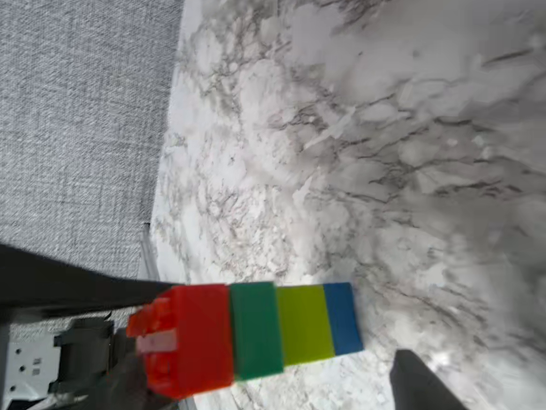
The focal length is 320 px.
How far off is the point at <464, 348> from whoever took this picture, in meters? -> 0.124
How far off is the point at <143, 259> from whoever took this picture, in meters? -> 0.738
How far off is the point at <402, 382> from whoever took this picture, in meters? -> 0.094
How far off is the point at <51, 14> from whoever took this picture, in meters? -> 0.555
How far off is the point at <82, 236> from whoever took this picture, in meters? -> 0.706
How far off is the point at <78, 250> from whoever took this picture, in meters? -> 0.713
